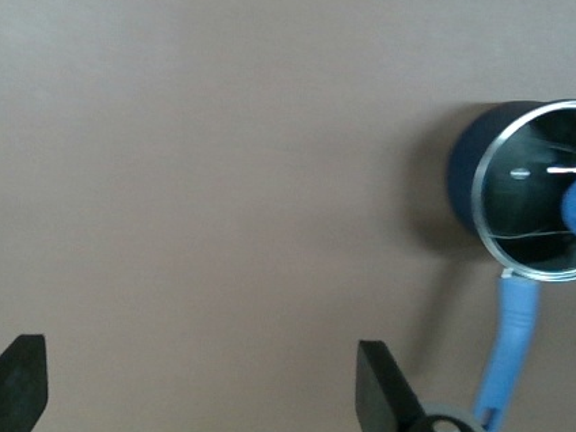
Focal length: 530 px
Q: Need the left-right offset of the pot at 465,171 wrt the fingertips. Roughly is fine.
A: Right: 234 millimetres.
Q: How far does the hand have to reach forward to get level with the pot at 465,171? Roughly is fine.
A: Approximately 353 millimetres.
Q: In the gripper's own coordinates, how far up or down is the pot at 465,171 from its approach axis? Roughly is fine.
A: Up: 30 millimetres.
